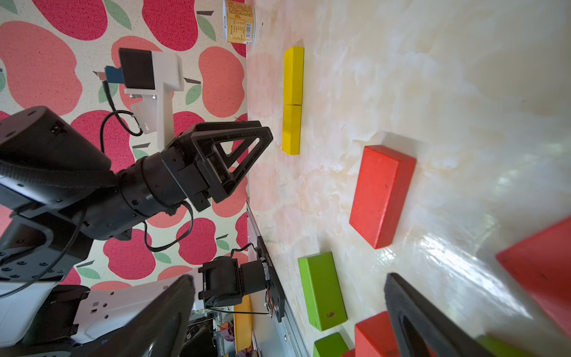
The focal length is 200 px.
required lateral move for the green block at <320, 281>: Right
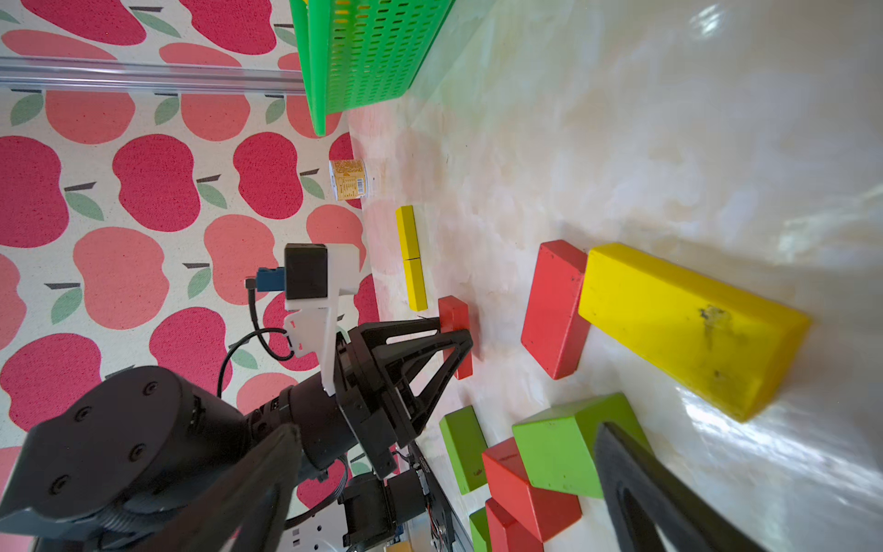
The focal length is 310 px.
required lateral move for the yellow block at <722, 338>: Right
